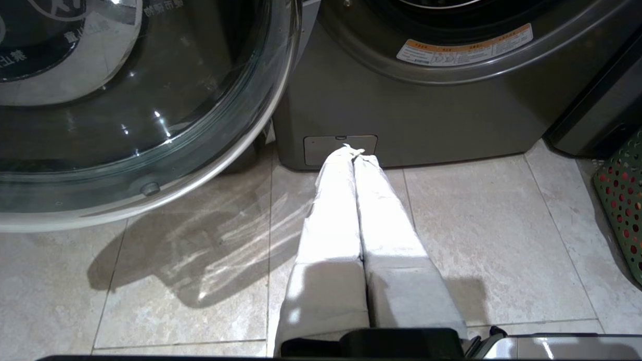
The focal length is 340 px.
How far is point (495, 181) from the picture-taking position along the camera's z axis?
84.2 cm

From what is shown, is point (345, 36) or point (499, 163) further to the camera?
point (499, 163)

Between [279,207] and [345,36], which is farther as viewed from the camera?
[279,207]

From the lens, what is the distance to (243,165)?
0.828 meters

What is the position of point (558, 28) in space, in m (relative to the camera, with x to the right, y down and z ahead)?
(0.409, -0.262, 0.579)

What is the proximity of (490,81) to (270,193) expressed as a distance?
1.722 ft

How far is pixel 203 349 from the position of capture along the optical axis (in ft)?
2.091

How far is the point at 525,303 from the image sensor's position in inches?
27.11

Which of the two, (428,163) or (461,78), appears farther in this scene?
(428,163)

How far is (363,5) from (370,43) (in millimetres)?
67

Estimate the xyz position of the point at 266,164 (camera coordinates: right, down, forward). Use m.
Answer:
(-0.139, -0.042, 0.862)

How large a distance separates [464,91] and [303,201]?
41.7 cm

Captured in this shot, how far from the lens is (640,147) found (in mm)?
692

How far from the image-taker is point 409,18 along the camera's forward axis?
1.789 feet

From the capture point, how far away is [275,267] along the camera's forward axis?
0.723 metres

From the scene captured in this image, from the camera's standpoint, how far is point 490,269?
0.726m

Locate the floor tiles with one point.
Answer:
(196, 281)

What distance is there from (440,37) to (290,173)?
1.484ft
